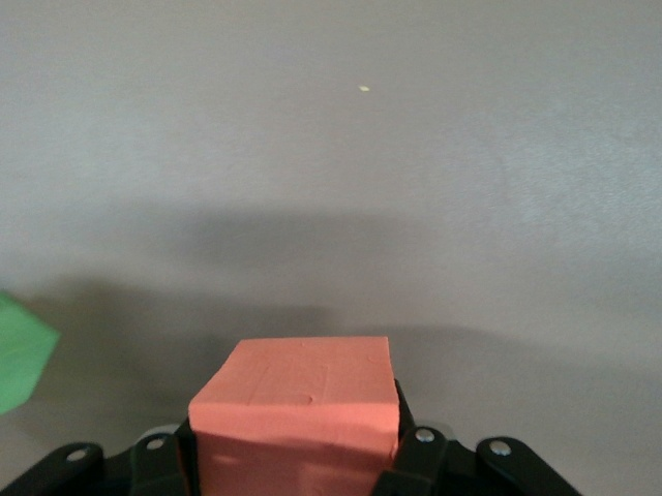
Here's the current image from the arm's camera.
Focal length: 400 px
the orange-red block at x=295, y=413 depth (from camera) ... 0.111 meters
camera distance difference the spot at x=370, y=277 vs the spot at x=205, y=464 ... 0.112 meters
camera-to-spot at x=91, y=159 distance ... 0.257 meters
